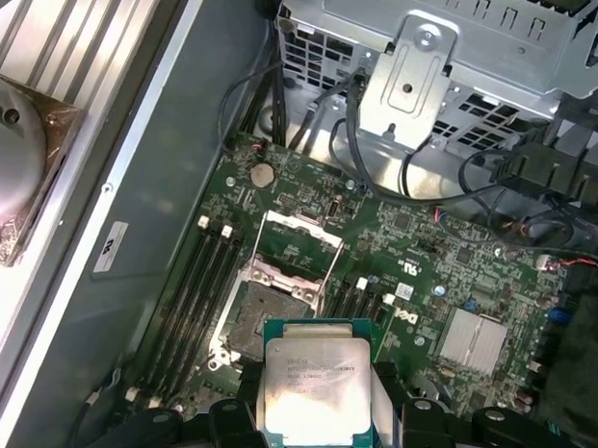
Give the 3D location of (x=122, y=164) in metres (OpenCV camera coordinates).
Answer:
(-0.081, -0.027, 0.175)

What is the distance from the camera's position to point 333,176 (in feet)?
1.058

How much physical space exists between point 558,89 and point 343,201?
16.3cm

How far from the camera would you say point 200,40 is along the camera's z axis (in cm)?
20.3

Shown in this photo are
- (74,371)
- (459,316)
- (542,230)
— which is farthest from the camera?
(542,230)

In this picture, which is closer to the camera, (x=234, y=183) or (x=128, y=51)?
(x=234, y=183)

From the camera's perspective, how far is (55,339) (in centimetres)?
17.3

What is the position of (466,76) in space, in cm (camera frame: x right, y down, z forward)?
(10.9, -9.6, 24.8)

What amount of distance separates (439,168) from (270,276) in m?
0.175

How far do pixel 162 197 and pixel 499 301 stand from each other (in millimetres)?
275

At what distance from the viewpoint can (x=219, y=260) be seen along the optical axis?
12.45 inches

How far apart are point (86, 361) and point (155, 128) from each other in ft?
0.521

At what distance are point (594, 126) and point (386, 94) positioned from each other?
132 mm

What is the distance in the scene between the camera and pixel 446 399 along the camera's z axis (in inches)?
9.63

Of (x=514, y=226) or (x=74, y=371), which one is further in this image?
(x=514, y=226)

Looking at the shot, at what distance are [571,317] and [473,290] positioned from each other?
72 millimetres

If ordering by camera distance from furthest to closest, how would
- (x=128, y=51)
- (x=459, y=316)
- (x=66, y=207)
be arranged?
(x=128, y=51), (x=459, y=316), (x=66, y=207)

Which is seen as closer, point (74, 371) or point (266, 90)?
point (74, 371)

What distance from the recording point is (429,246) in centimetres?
31.1

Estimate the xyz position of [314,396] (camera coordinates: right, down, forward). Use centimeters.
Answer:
(0.6, 7.0, 15.2)

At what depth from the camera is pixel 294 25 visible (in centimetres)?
25.8

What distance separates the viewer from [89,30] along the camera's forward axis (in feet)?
1.195

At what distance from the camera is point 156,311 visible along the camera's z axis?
315mm
